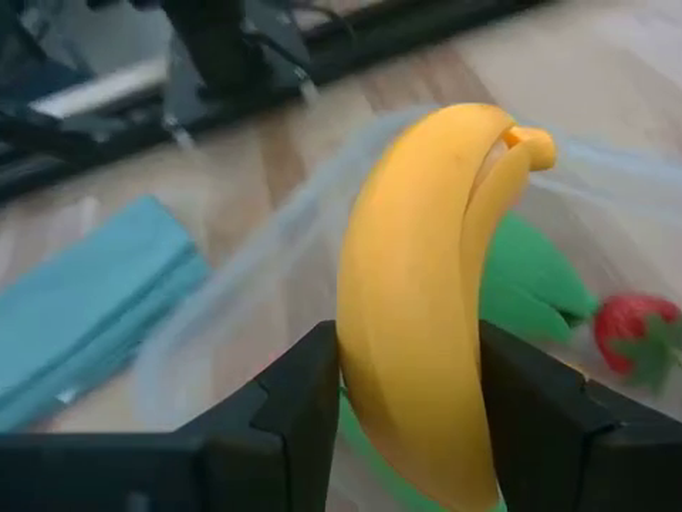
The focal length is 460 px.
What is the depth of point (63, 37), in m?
1.58
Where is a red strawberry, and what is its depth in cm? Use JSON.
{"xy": [640, 336], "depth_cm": 16.1}
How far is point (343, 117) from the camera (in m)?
0.34
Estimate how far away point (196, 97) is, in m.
0.37
